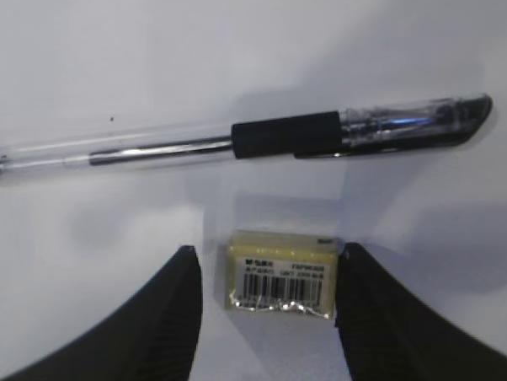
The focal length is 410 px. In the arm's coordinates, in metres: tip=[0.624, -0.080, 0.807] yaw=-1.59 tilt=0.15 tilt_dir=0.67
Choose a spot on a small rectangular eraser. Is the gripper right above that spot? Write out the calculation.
Small rectangular eraser: pixel (281, 274)
Spot straight below the gripper: (266, 256)
Gap right in the image ~ 0.004 m
Gap up in the image ~ -0.002 m
Image right, in the arm's axes = (cos(yaw), sin(yaw)) = (cos(-1.59), sin(-1.59)) = (-0.019, -1.000)
Image up, in the arm's axes = (-sin(yaw), cos(yaw)) = (1.000, -0.019)
Move = gap right * image right + gap up * image up = 0.004 * (-0.019, -1.000) + (-0.002) * (1.000, -0.019) = (-0.002, -0.004) m
New position = tip + move = (0.624, -0.080) + (-0.002, -0.004) = (0.622, -0.084) m
Distance to move = sqrt((-0.002)**2 + (-0.004)**2) = 0.004 m
Lined up (within 0.02 m)? 0.004 < 0.02, so yes
